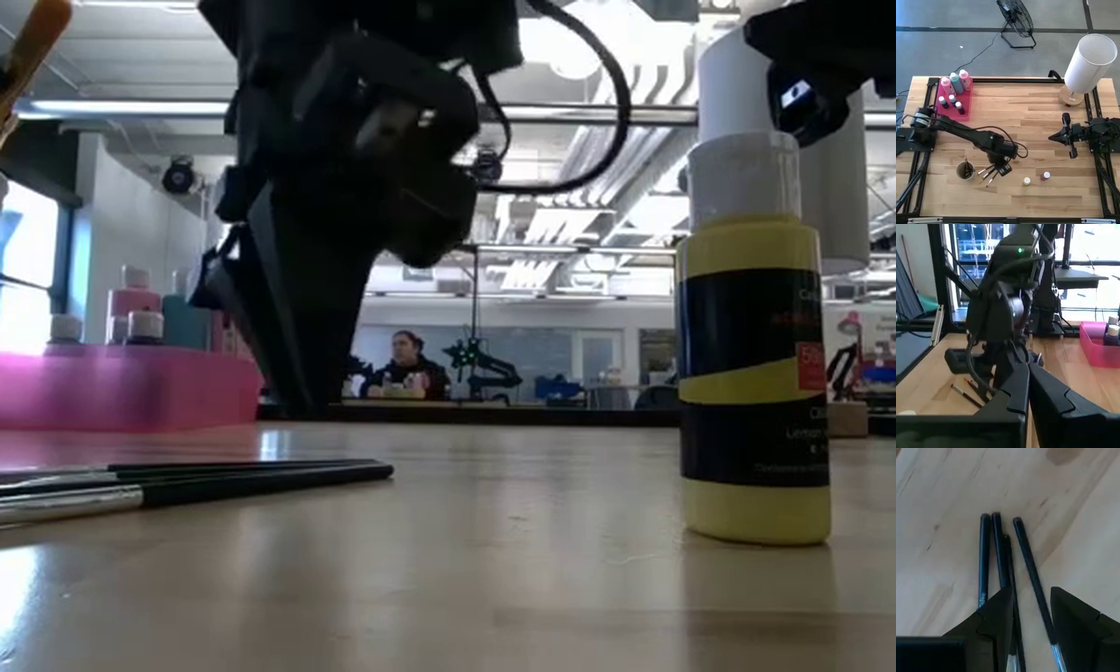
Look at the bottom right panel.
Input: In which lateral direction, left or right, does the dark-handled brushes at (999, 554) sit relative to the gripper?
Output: left
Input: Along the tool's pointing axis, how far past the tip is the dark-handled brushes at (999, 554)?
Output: 0.015 metres
